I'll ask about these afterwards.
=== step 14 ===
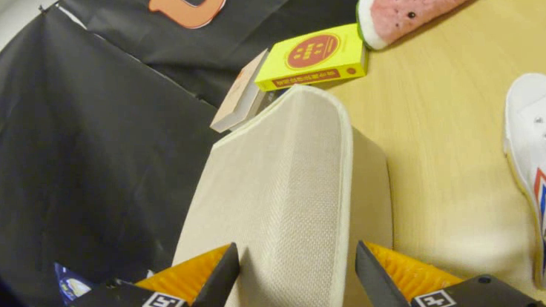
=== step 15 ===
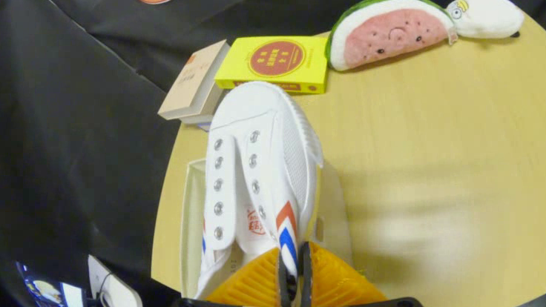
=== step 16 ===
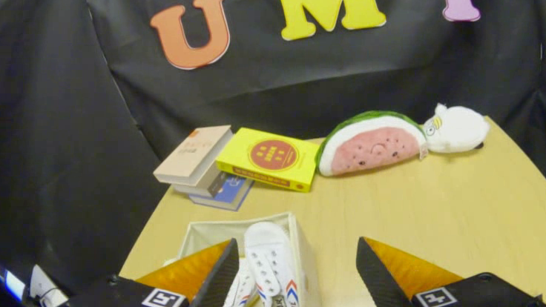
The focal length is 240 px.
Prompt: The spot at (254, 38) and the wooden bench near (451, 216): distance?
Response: 86.0 centimetres

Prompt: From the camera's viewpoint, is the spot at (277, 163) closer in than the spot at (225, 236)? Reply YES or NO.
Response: NO

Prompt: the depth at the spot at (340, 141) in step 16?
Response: 58.2 centimetres

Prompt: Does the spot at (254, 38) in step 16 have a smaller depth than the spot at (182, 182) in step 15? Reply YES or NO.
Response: NO

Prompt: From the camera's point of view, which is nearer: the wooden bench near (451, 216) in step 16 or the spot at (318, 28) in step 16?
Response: the wooden bench near (451, 216) in step 16

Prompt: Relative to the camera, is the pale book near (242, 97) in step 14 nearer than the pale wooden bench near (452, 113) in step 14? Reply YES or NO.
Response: NO

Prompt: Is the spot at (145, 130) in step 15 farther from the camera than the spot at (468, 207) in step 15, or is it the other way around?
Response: the spot at (145, 130) in step 15

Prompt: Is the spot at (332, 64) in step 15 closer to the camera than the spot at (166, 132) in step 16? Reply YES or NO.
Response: YES

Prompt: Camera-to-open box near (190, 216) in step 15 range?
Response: 34.2 centimetres

